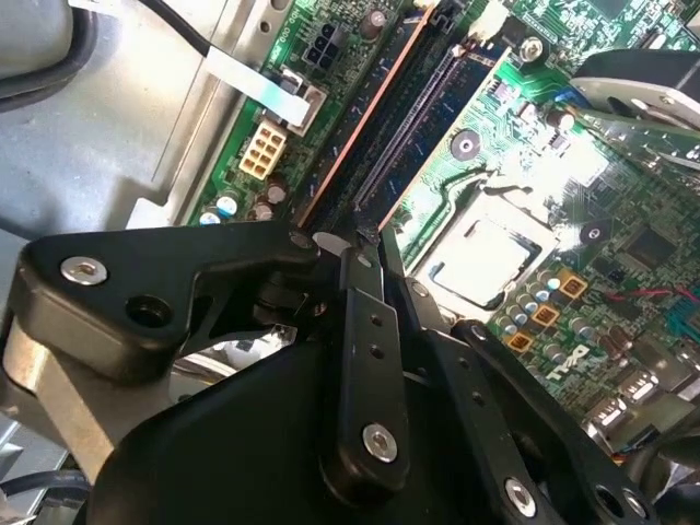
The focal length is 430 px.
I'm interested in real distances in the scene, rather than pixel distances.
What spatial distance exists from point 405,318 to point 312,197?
5.8 cm

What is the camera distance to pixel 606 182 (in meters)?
0.18

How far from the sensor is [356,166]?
16.1 centimetres

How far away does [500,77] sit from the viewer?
0.16 m

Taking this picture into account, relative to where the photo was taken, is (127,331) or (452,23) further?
(452,23)

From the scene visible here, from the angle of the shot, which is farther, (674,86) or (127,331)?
(674,86)

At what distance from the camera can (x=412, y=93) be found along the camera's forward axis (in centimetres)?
15.1

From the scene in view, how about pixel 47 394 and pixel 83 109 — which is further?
pixel 83 109

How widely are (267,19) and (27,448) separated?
0.18m

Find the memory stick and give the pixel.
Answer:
[366, 121]

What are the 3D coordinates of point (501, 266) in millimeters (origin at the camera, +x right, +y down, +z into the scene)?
(68, 2, 192)

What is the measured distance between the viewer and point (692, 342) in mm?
205

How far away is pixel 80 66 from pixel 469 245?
0.17 metres

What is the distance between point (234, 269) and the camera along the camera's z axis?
0.299 feet

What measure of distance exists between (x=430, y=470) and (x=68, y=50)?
7.15 inches

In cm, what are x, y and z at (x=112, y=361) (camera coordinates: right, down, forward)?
(-3.6, 1.5, 6.5)

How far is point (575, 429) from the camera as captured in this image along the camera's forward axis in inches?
3.69

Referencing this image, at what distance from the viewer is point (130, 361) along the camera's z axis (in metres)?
0.07
